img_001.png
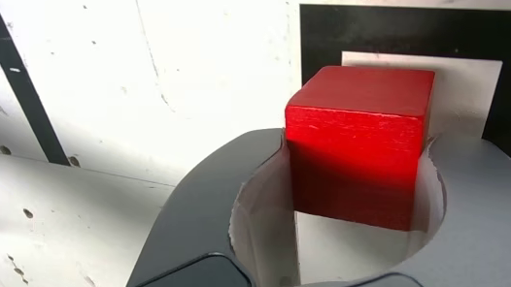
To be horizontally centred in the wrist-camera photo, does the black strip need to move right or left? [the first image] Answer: Right
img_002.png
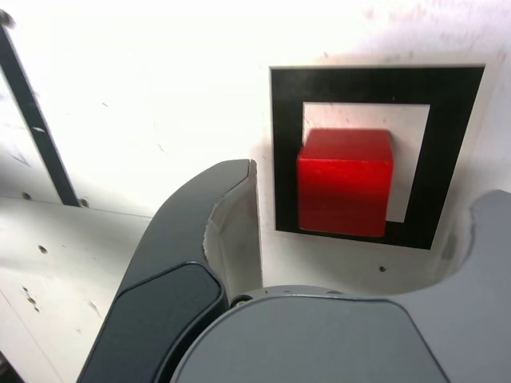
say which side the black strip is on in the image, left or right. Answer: Left
